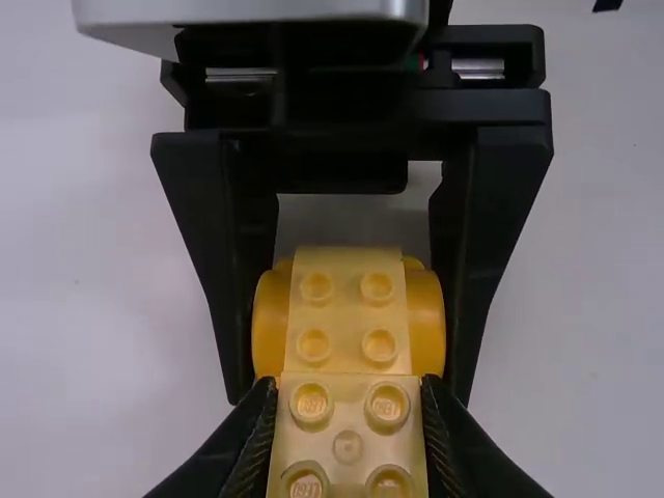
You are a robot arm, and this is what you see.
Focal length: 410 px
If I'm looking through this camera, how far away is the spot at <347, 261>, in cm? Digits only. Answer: 10.6
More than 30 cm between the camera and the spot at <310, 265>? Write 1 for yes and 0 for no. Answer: 0
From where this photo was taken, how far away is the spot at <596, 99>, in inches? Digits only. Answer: 8.4
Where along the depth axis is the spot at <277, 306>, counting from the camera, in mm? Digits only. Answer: 105
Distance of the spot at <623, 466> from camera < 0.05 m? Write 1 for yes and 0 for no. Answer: 0
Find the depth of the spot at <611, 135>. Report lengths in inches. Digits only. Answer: 7.8
